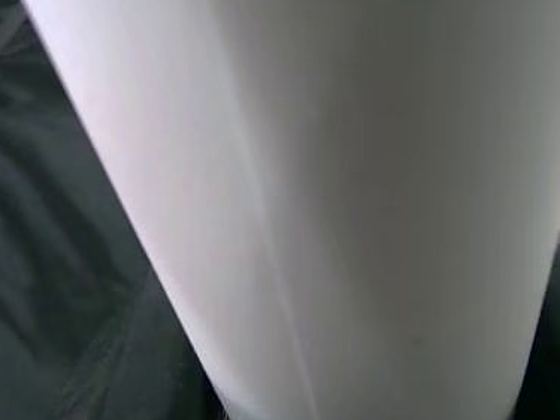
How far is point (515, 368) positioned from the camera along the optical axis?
0.061m

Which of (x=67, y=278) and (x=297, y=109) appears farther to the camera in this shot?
(x=67, y=278)

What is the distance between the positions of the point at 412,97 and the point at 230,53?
1.4 centimetres

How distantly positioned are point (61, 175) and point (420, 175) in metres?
0.236

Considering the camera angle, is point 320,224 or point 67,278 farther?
point 67,278

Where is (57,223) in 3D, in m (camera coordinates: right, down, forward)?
(-0.087, 0.005, 0.243)

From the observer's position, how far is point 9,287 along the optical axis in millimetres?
226

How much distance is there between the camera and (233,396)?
0.205ft

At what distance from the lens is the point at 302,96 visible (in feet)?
0.144

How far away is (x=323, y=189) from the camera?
1.92 inches

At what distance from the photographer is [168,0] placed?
1.64 inches

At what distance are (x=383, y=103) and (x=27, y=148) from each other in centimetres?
26.4

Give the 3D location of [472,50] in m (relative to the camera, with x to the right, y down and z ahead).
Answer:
(0.014, -0.012, 0.043)

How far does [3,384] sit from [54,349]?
1.8 cm

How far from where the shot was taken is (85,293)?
0.218m

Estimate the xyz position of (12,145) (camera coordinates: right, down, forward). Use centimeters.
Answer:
(-12.2, -3.0, 28.2)

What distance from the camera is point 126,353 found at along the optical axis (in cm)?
6.4

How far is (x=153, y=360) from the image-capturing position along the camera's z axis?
0.063m
